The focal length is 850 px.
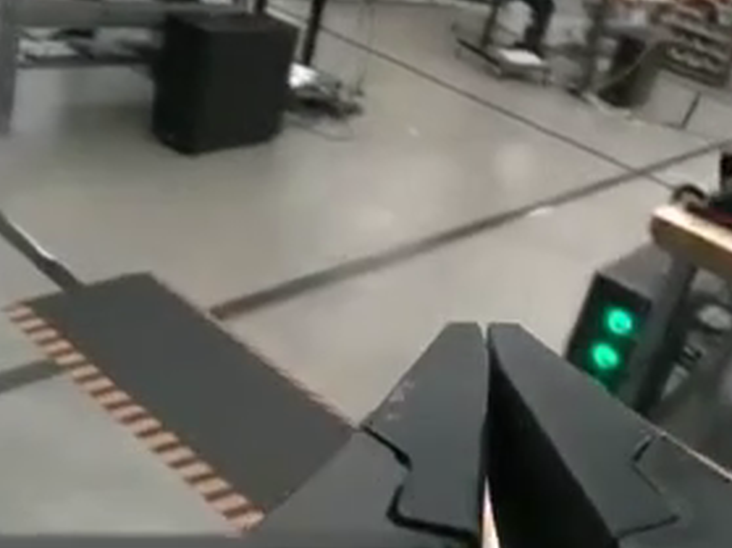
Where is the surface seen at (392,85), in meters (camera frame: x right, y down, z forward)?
(0.170, -1.192, 5.289)

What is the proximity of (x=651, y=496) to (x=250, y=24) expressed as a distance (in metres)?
3.877

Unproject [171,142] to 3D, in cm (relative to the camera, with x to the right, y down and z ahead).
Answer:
(-85.5, -58.7, 380.1)

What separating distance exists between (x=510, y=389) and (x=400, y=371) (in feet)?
8.349

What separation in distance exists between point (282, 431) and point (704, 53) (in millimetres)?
4759

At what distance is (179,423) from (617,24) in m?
4.757

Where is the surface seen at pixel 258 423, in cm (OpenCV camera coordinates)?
(-27.6, 38.6, 227.0)

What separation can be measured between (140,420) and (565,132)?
3756 mm

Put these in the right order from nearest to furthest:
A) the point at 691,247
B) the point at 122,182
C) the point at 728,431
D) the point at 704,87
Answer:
the point at 691,247
the point at 728,431
the point at 122,182
the point at 704,87

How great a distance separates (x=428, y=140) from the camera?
4571 millimetres

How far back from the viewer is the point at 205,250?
3019 millimetres

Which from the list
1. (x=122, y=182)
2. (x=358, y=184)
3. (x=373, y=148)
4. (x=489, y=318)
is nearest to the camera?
(x=489, y=318)

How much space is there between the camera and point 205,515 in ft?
6.410

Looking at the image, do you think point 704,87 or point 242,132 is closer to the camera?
point 242,132

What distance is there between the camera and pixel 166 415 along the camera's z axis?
87.39 inches

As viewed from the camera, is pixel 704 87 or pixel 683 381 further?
pixel 704 87

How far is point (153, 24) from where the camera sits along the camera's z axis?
374.3 centimetres

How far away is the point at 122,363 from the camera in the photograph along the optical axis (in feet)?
7.754

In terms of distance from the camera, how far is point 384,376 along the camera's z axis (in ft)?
8.427

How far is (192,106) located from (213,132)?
164 mm

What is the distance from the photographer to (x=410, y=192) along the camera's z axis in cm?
385.2

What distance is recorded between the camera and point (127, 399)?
88.25 inches

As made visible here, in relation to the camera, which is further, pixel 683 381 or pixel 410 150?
pixel 410 150
